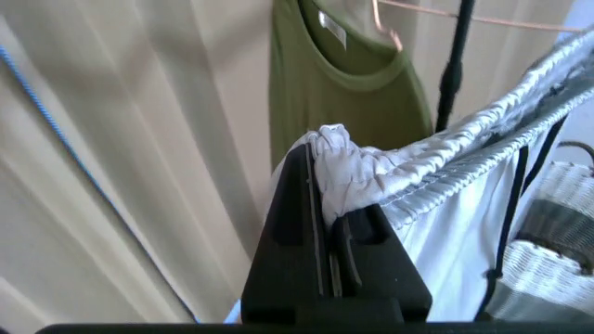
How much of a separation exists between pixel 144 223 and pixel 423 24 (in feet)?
2.269

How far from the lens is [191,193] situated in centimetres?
57.3

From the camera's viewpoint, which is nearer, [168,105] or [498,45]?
[168,105]

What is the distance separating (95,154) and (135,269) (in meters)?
0.267

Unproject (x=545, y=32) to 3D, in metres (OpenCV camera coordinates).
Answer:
(0.647, -0.346, 0.786)

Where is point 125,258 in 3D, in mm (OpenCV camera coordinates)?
(-326, 177, 574)

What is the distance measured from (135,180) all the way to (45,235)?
0.160 meters

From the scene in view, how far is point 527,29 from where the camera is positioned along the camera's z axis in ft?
2.467

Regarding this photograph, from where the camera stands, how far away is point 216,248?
26.96 inches

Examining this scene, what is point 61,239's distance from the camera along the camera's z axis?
497 millimetres

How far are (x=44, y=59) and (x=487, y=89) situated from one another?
0.958 metres

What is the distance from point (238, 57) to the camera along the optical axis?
0.492m

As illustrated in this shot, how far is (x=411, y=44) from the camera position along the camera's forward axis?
65.6 cm

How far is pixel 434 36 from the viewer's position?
67.2cm

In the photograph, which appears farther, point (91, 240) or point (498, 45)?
point (498, 45)

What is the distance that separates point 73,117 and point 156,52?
0.484 ft

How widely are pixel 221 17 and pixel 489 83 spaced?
738 mm

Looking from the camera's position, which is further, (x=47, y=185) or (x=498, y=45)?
(x=498, y=45)

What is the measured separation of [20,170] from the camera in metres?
0.411

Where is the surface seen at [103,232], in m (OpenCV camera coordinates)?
(-0.335, 0.116, 0.521)

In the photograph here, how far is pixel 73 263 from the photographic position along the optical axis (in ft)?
1.757
